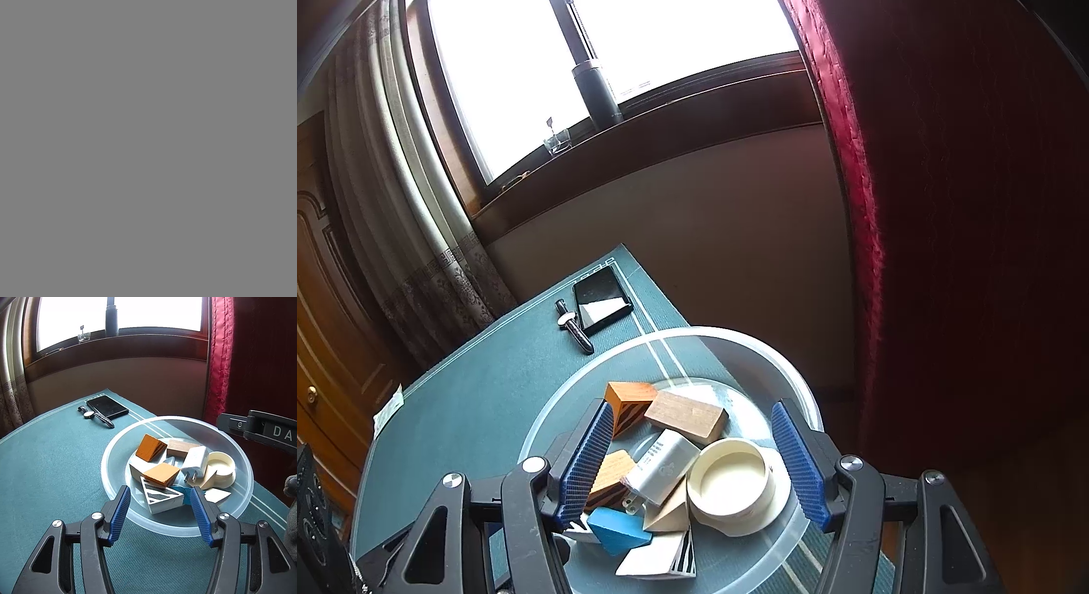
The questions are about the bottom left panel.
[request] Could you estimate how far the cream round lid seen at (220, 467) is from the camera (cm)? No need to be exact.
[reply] Roughly 20 cm.
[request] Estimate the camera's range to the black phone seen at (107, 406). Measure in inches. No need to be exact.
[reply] 15 in or so.
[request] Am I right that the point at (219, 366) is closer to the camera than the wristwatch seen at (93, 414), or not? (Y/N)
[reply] N.
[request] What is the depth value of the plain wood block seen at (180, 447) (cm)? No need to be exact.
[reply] Somewhere near 24 cm.
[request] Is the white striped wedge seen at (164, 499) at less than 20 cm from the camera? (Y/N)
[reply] Y.
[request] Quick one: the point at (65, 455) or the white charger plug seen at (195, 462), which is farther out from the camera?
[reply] That's the point at (65, 455).
